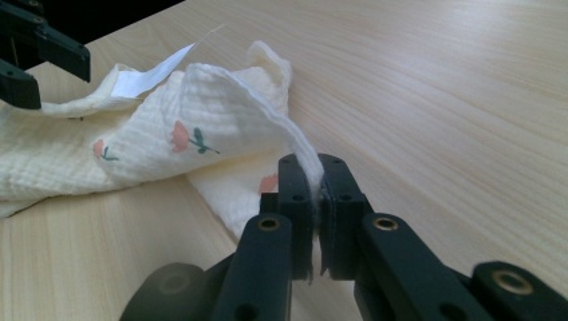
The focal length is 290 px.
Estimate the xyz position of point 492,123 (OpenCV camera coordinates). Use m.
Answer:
(0.125, -0.022, 0.172)

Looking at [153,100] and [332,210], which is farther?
[153,100]

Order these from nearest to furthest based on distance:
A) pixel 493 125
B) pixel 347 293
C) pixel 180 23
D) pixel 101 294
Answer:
pixel 347 293
pixel 101 294
pixel 493 125
pixel 180 23

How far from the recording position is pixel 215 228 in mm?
161

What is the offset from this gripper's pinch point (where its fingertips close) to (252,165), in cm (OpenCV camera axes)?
(-2.8, -0.6, 6.6)

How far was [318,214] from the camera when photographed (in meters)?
0.09

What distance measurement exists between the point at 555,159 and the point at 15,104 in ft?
0.96

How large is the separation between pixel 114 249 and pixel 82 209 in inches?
1.94

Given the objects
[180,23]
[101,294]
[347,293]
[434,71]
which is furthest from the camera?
[180,23]

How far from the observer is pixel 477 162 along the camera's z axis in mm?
156

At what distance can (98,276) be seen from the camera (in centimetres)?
15.5

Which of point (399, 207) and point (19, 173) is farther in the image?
point (19, 173)

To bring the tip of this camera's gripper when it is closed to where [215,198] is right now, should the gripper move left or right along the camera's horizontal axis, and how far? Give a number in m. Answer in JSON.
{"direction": "left", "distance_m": 0.049}

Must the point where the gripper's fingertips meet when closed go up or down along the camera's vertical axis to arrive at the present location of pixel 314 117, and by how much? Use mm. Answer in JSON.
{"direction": "up", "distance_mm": 40}

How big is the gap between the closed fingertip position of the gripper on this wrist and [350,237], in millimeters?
37

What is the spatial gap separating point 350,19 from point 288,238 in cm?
29.1

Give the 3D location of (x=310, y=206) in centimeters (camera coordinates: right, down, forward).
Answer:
(0.7, 1.2, 7.9)

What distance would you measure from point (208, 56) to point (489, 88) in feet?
0.82

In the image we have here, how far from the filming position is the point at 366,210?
0.08 m

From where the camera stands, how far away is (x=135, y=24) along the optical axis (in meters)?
0.42

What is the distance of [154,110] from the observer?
0.18m

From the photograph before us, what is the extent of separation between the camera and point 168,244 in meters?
0.16

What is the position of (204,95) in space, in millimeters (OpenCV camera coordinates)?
(-43, -36, 160)

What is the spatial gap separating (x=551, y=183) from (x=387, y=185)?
2.97 inches

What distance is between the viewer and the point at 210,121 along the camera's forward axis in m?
0.16

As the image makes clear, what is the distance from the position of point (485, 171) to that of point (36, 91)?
25.3 cm

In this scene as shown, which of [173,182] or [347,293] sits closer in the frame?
[347,293]
